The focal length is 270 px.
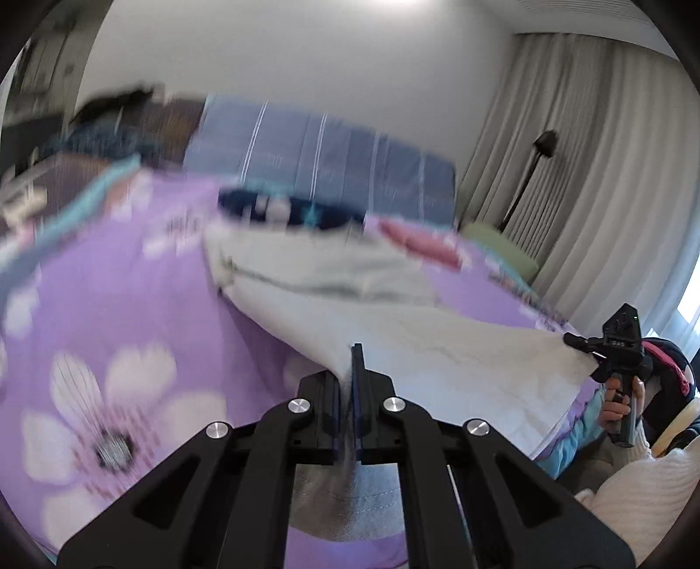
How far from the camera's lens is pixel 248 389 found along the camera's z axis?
9.58 inches

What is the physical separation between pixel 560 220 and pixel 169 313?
1.718m

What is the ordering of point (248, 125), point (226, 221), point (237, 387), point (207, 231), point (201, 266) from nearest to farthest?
1. point (237, 387)
2. point (201, 266)
3. point (207, 231)
4. point (226, 221)
5. point (248, 125)

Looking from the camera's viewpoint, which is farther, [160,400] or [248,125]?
[248,125]

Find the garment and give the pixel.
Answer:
[438,350]

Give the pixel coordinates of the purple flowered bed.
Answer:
[110,307]

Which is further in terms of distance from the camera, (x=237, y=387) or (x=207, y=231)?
(x=207, y=231)

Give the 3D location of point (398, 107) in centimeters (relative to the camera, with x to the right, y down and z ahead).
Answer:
(30.7, -106.8, 134.7)

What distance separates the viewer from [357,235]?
2.119 feet

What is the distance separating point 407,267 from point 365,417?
556 millimetres

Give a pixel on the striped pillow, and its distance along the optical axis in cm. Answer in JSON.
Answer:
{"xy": [328, 158], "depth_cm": 118.4}

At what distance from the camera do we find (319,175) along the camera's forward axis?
3.783 feet

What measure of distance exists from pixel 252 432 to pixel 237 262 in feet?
1.214

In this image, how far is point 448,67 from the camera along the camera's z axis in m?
1.266

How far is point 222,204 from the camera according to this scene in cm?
59.1

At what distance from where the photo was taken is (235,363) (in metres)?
0.264

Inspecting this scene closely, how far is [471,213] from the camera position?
5.721 ft

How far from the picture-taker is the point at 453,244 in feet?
3.624

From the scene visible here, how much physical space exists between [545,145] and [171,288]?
5.348 ft

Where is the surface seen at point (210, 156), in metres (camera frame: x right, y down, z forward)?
(-0.562, -0.527, 0.910)
